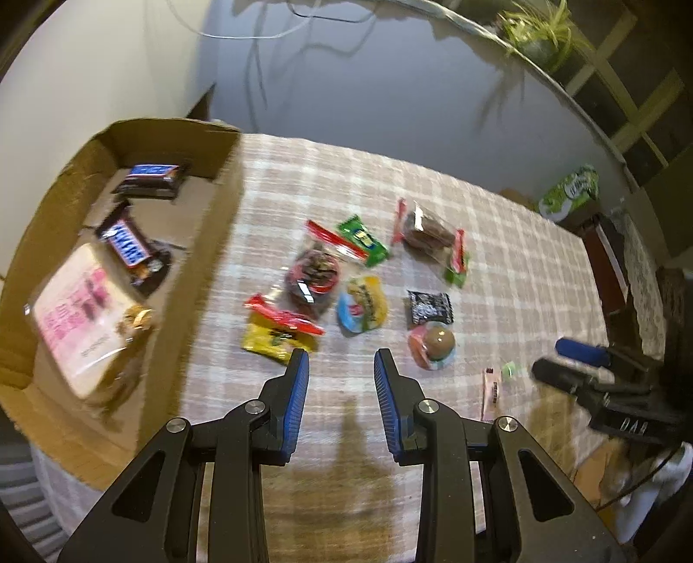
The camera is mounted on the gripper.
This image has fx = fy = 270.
camera range gap point (317, 138) over point (412, 337) (mm) = 469
point (374, 230) minus point (270, 365) depth (mm) = 64
point (308, 93) observed depth (mm) = 538
point (412, 383) or point (112, 303) nearer camera = point (412, 383)
point-to-point distance point (317, 138)–point (112, 303) (mm) = 706
